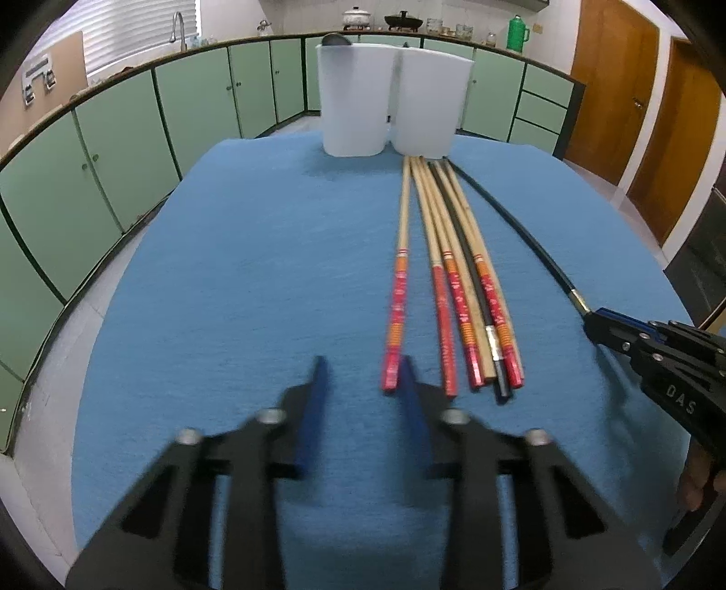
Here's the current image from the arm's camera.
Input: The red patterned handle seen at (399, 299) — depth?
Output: 146 mm
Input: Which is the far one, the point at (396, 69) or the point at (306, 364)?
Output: the point at (396, 69)
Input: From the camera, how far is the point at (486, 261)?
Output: 165 mm
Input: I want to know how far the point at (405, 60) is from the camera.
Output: 179 mm
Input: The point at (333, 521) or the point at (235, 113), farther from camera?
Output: the point at (235, 113)
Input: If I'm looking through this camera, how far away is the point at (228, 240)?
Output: 179 mm
